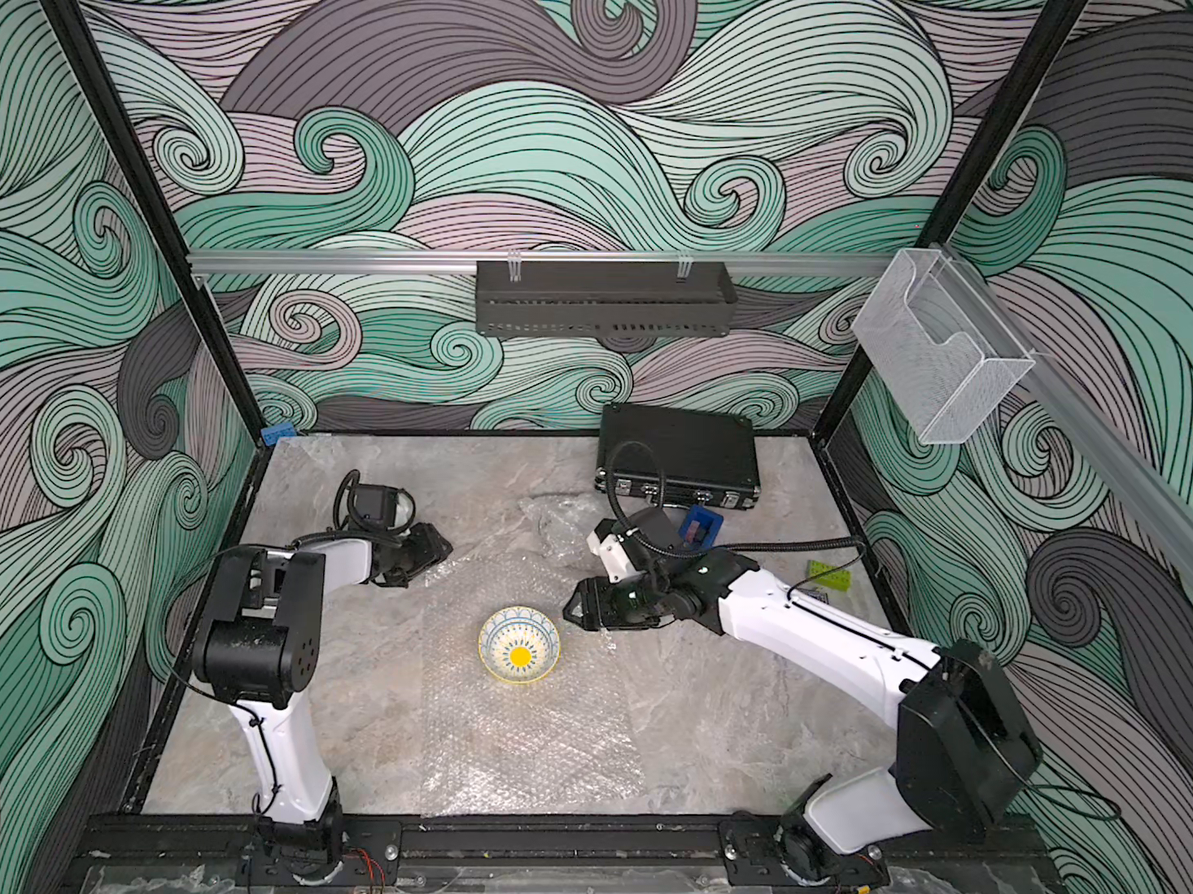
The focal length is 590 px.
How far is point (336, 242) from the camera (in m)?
0.975
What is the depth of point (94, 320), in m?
0.793
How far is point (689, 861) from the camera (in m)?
0.754
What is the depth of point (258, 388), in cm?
119.9
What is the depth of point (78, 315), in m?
0.767
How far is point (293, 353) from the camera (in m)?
1.138
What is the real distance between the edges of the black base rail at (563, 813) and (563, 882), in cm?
7.5
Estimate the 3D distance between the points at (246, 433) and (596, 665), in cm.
85.2
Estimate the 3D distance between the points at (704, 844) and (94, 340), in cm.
104.9
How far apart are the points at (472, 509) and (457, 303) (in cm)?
37.8
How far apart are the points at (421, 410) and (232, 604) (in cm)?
76.1
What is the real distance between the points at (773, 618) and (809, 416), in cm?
85.0
